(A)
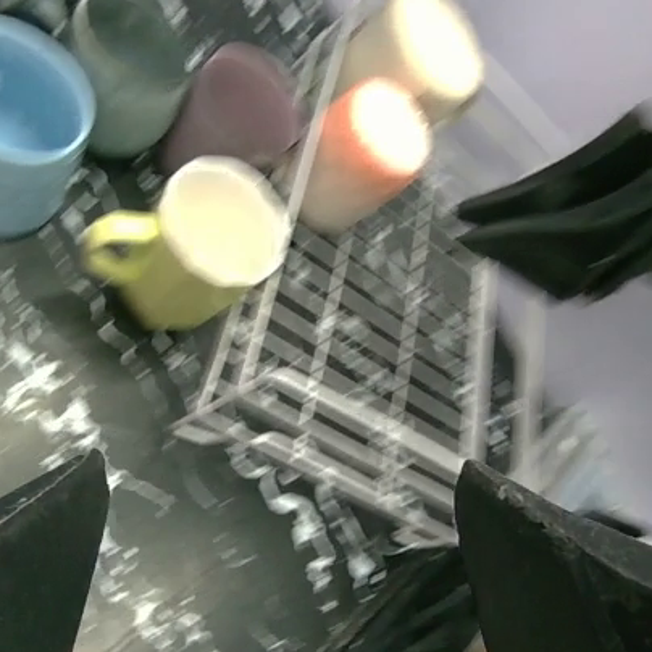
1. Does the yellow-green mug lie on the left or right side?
left
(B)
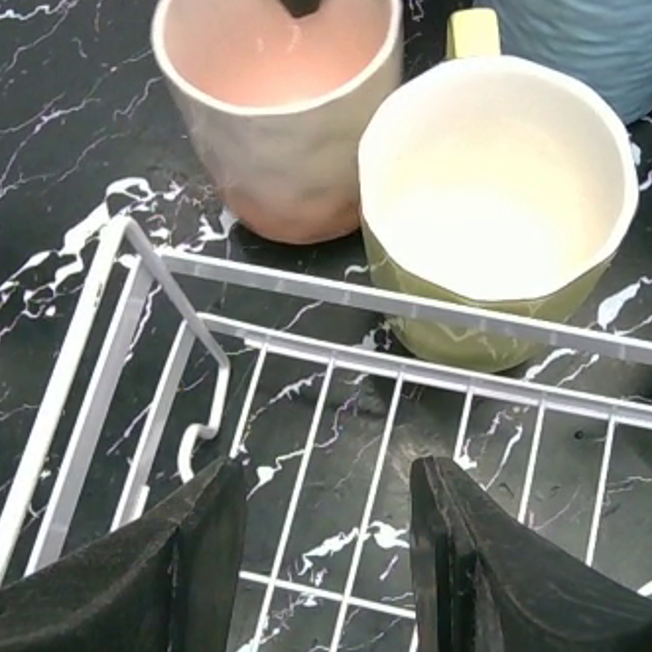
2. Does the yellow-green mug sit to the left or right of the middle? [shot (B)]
right
